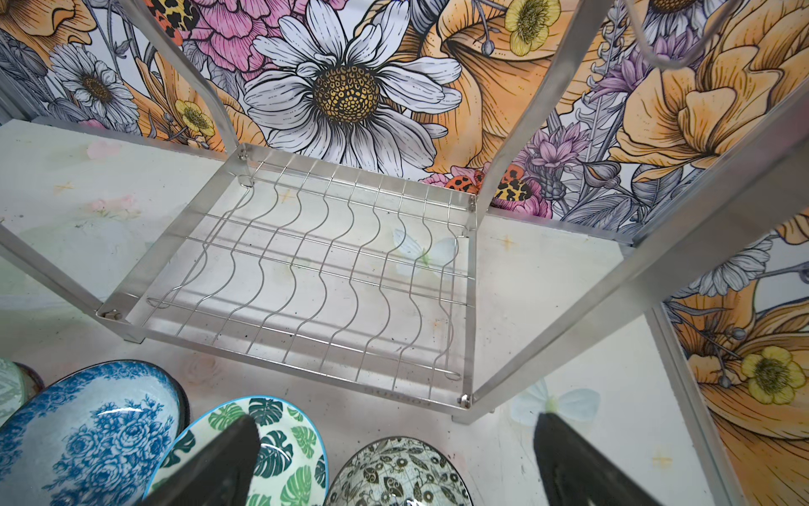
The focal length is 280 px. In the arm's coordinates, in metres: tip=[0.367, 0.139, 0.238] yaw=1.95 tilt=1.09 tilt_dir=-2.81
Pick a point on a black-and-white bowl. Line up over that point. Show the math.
Black-and-white bowl: pixel (394, 473)
Going straight down, the gripper lands at: (374, 463)
Error right in the picture ≈ 0.018 m
Error up in the picture ≈ -0.006 m
Picture right, in the arm's axes = (cos(yaw), sin(yaw)) = (cos(1.95), sin(1.95)) = (-0.370, 0.929)
Picture up, in the arm's axes = (-sin(yaw), cos(yaw)) = (-0.929, -0.370)
Move = error right · picture right + error up · picture up = 0.018 · (-0.370, 0.929) + (-0.006) · (-0.929, -0.370) = (-0.001, 0.019) m
Target = tip + move = (0.367, 0.139) + (-0.001, 0.019) = (0.366, 0.158) m
Distance to move = √((-0.001)² + 0.019²) = 0.019 m
Lined up before the move (within 0.02 m)? 0.019 < 0.02, so yes
